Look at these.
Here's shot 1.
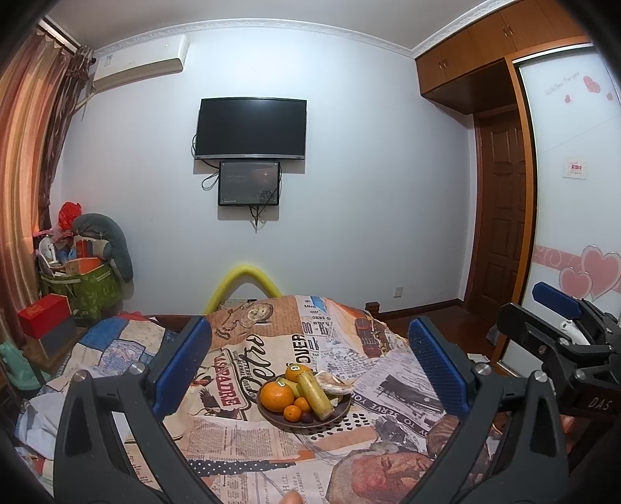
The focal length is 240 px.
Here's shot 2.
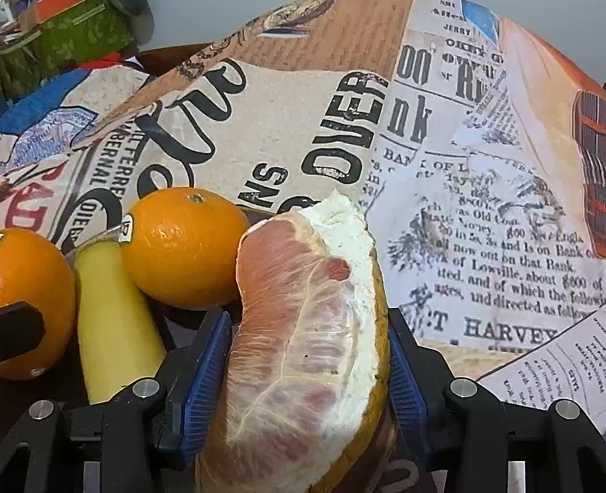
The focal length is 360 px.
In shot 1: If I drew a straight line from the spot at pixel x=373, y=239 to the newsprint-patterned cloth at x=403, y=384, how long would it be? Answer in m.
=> 1.41 m
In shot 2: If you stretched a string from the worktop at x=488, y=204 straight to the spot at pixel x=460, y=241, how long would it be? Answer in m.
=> 0.04 m
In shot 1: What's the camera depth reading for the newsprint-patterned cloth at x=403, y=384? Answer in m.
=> 0.48 m
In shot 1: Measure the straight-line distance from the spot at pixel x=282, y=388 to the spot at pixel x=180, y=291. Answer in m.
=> 1.42 m
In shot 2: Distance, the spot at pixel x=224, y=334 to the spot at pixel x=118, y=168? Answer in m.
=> 0.20 m
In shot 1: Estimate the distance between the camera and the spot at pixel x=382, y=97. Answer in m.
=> 1.59 m
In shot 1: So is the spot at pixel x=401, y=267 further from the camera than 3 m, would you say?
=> no
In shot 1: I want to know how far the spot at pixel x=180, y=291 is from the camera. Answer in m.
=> 1.51 m
